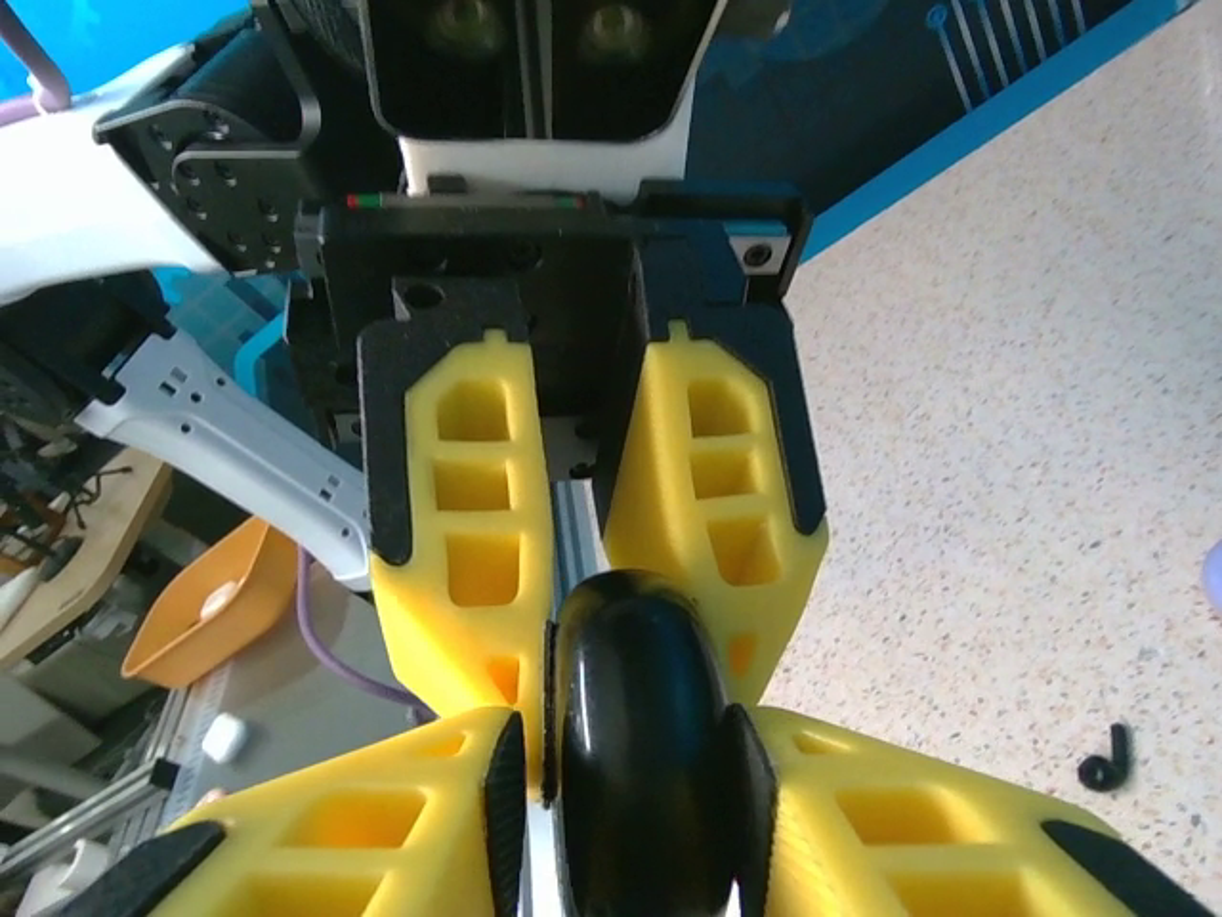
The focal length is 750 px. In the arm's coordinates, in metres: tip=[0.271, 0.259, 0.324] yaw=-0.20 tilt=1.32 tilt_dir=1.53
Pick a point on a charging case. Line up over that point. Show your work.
Charging case: pixel (640, 669)
Going straight down, the gripper lands at: (624, 743)
Offset right in the image: about 0.009 m
Offset up in the image: about 0.001 m
Image right, in the arm's axes = (cos(yaw), sin(yaw)) = (cos(-0.20), sin(-0.20)) = (0.980, -0.199)
Image up, in the arm's axes = (-sin(yaw), cos(yaw)) = (0.199, 0.980)
Move = offset right * image right + offset up * image up = 0.009 * (0.980, -0.199) + 0.001 * (0.199, 0.980) = (0.009, -0.001) m
Target = tip + move = (0.271, 0.259) + (0.009, -0.001) = (0.280, 0.258) m
Distance to move = sqrt(0.009^2 + (-0.001)^2) = 0.009 m
Lined up to begin with (within 0.02 m)? 0.009 < 0.02, so yes
